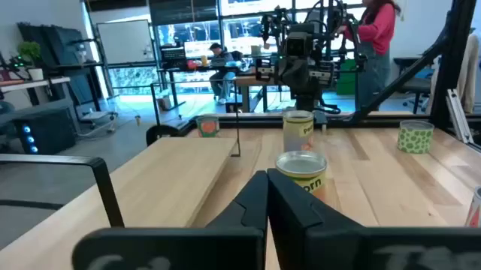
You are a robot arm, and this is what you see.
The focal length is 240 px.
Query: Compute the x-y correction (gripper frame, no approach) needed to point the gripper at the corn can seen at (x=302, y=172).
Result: right 6.5 centimeters, down 9.2 centimeters
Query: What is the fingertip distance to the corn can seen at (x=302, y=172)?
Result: 21.1 centimeters
